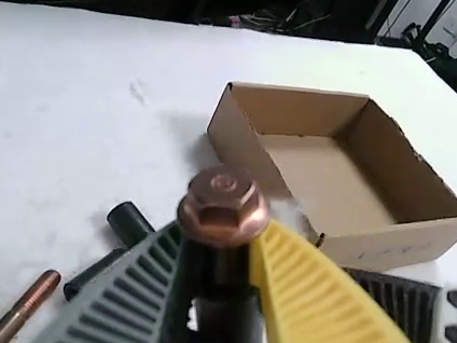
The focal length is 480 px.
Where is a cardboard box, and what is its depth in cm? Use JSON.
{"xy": [381, 244], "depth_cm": 30.7}
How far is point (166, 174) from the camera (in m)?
0.33
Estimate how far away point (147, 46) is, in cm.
44.1
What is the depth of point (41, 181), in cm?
28.7
